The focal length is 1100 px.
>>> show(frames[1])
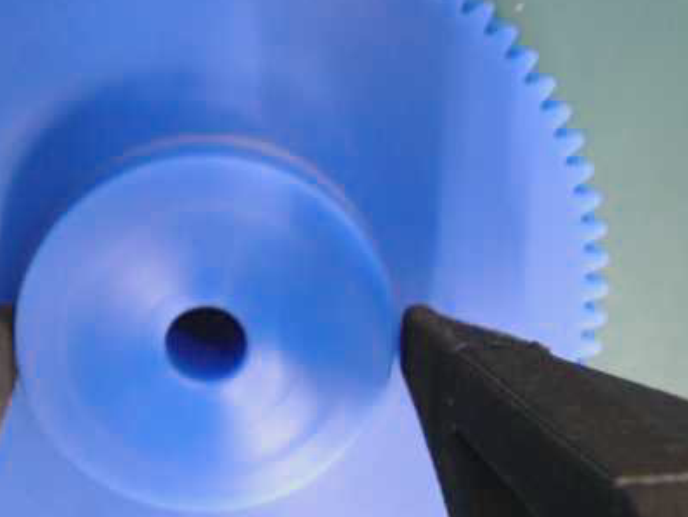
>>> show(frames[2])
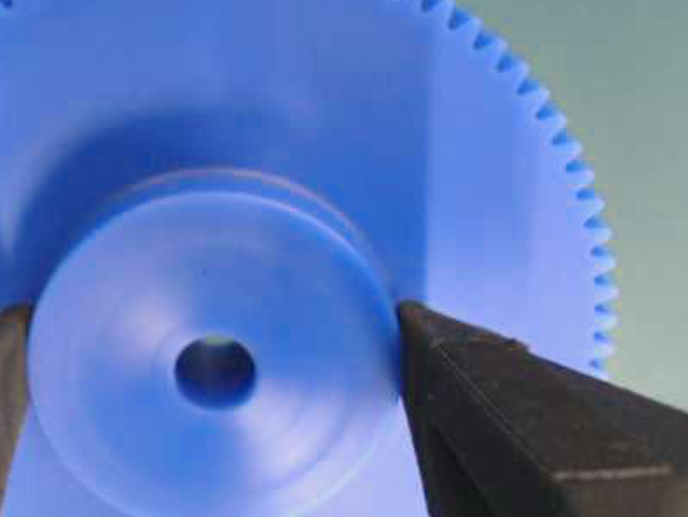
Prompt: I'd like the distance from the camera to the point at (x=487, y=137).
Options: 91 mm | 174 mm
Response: 174 mm

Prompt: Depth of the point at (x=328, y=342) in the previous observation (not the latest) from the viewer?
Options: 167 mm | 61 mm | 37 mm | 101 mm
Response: 167 mm

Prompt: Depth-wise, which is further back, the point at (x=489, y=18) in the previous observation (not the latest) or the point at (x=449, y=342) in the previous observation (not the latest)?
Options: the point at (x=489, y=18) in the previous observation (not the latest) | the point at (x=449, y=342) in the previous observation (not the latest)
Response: the point at (x=489, y=18) in the previous observation (not the latest)

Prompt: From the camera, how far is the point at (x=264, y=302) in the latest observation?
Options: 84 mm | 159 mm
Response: 159 mm

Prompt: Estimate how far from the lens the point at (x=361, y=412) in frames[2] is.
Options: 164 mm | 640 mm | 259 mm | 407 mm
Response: 164 mm

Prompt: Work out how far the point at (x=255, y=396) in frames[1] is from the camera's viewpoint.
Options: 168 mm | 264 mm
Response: 168 mm

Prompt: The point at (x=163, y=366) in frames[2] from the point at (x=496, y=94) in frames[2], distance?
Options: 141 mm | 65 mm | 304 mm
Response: 65 mm

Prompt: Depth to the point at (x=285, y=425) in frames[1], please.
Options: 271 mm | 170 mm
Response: 170 mm

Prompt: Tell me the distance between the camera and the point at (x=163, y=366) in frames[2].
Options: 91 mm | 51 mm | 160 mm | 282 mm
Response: 160 mm

